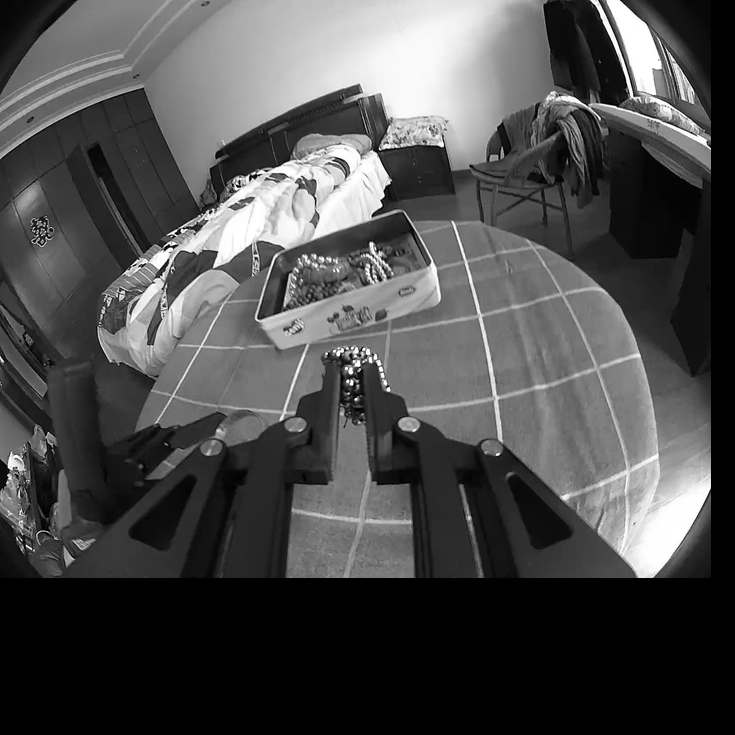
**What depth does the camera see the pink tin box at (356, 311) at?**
0.275 metres

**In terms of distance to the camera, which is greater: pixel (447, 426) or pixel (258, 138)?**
pixel (258, 138)

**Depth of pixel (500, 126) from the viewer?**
1.044 metres

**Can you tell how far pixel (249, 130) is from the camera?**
2.341 metres

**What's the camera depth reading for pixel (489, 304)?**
0.242 metres

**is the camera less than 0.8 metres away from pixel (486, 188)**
no

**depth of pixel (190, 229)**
1.418 metres

